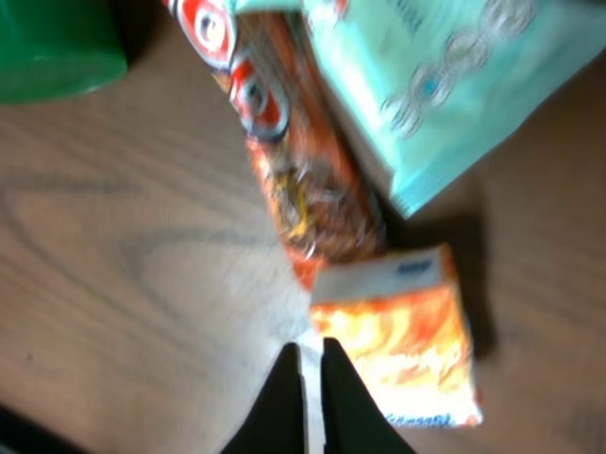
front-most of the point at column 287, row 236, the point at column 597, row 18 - the point at column 597, row 18
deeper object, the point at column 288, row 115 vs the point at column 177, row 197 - the point at column 177, row 197
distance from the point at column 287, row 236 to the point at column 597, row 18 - 4.9 in
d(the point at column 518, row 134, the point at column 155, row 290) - 7.4 in
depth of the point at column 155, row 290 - 8.8 in
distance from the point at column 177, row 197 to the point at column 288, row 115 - 3.0 in
